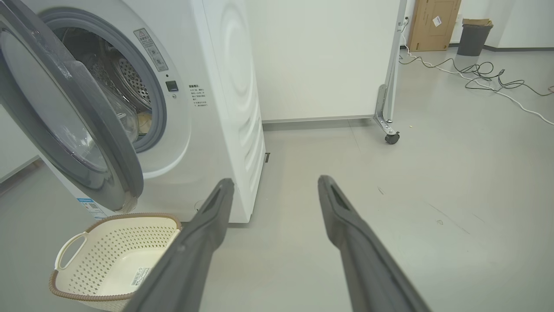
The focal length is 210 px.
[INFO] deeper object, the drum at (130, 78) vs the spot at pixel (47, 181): spot at pixel (47, 181)
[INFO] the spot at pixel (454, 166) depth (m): 0.87
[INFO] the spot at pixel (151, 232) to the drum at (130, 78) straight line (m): 0.54
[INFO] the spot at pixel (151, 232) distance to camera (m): 0.64
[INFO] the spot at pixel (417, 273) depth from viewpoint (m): 0.55
